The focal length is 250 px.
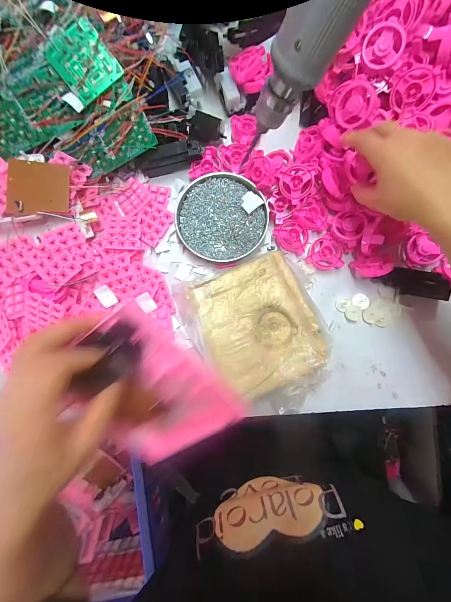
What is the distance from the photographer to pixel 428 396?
0.36 meters

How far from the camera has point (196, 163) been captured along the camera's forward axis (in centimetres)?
39.8

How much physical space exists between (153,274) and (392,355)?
37.4cm

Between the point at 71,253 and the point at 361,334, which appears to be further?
the point at 361,334

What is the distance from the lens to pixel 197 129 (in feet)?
1.31

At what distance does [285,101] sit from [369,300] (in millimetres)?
308

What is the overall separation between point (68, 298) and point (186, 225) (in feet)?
0.66

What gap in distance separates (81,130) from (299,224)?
35.3 cm

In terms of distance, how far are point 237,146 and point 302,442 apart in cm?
47.2

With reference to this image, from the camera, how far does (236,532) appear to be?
0.22 m

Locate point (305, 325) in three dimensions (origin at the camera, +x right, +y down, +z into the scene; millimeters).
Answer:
(110, 33, 351)

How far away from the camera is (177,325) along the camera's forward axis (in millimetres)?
386

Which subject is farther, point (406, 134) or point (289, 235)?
point (289, 235)

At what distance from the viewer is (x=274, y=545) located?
0.21m

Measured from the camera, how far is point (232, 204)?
38.7 cm

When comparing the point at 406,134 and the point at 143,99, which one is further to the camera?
the point at 143,99

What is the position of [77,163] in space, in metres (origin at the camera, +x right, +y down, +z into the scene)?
(-0.214, -0.198, 0.365)

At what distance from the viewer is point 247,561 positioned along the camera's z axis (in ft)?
0.69

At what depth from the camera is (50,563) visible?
0.779 feet

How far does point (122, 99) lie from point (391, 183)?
381 mm

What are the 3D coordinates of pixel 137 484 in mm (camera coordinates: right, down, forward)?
(-211, 438, 606)
